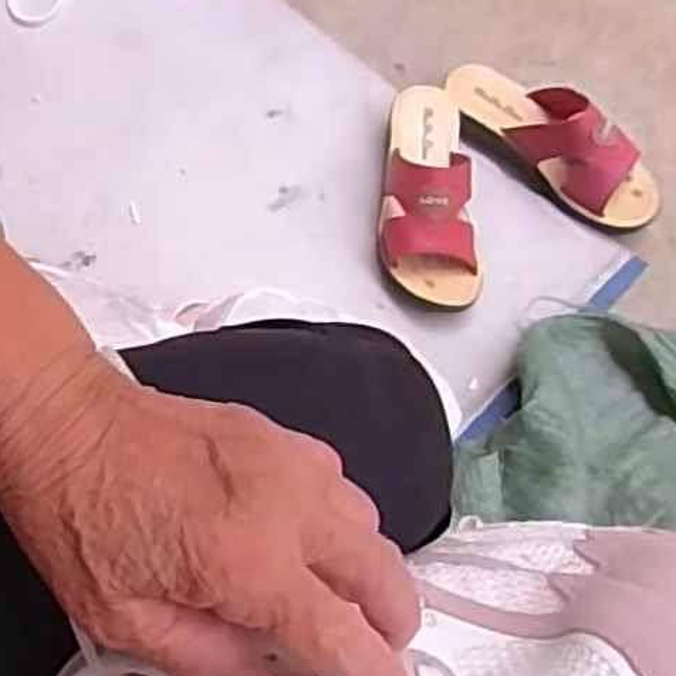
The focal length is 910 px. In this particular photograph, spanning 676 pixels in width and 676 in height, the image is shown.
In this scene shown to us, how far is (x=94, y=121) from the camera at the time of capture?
89.8cm

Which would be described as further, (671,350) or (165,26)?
(165,26)

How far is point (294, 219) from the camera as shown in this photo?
884 millimetres

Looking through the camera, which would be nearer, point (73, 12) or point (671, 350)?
point (671, 350)

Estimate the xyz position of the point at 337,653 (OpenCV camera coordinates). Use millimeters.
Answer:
(-1, 81, 235)

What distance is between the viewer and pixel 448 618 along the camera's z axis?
0.315 meters

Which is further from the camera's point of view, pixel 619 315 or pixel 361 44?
pixel 361 44

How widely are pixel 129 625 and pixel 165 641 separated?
0.039 ft

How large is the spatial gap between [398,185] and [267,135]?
0.152 metres

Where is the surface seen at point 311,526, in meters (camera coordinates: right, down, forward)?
(-0.008, 0.051, 0.248)

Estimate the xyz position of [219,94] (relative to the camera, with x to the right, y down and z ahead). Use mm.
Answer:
(-122, -242, 919)

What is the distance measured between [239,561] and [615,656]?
129 millimetres

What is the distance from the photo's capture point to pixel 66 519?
22.6cm

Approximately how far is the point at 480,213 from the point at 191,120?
11.54 inches

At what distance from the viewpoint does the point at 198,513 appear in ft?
0.754

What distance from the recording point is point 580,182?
91.1 cm

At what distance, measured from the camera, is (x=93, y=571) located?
0.228 metres

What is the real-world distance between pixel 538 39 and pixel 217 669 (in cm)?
88.5

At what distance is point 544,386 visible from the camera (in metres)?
0.789

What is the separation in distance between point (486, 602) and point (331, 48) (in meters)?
0.719

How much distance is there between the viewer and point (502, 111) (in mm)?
936
